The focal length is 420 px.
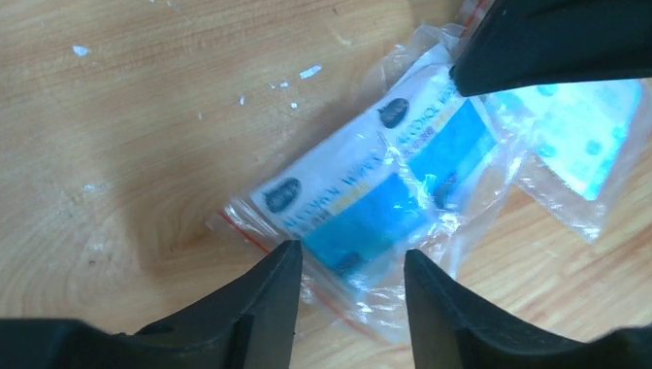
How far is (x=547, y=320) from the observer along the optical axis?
0.703 feet

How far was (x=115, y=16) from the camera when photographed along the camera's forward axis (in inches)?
5.11

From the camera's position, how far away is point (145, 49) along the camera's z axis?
13.3 cm

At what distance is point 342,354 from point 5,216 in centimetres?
12.6

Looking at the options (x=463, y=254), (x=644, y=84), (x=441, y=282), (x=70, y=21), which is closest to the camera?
(x=441, y=282)

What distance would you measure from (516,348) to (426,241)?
0.360ft

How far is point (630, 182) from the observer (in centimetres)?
22.6

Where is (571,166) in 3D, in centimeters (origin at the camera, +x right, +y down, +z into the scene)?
(12.2, -0.9, 20.0)

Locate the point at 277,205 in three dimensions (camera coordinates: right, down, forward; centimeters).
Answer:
(-1.7, 0.7, 14.8)

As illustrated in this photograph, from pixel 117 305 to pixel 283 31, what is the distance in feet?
0.35

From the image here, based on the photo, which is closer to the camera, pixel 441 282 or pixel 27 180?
pixel 441 282

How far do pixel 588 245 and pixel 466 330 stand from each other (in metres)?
0.19

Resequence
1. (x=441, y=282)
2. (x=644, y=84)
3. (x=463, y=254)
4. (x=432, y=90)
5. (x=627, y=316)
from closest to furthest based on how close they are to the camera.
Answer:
(x=441, y=282) → (x=432, y=90) → (x=463, y=254) → (x=644, y=84) → (x=627, y=316)

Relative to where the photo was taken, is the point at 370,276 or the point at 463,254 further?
the point at 463,254

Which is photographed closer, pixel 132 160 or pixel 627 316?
pixel 132 160

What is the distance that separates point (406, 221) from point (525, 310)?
10.0 cm

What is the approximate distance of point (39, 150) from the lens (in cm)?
12.7

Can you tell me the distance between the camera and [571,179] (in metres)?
0.20

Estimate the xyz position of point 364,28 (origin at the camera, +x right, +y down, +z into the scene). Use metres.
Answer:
(0.015, -0.058, 0.158)

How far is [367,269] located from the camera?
15.9 centimetres

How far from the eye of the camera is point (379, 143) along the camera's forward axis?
0.15 metres

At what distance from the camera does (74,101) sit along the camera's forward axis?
12.8 cm

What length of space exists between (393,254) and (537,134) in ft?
0.30
